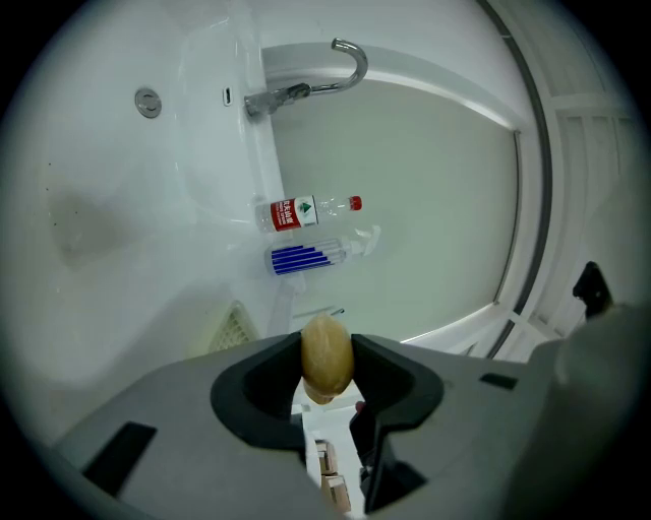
Input: Say whether the pale ribbed soap dish @ (x=236, y=327) sits closer to the lens than the point at (x=331, y=229) does. (yes/no)
Output: yes
Input: Say whether the point at (x=357, y=129) sits closer to the lens than the point at (x=240, y=363) does. (yes/no)
Output: no
Input: Say whether the point at (x=243, y=210) sits closer to the lens than the point at (x=409, y=350) does. (yes/no)
Output: no
Input: Say whether the point at (x=442, y=135) sits closer to the lens than the point at (x=337, y=362) does. (yes/no)
Output: no
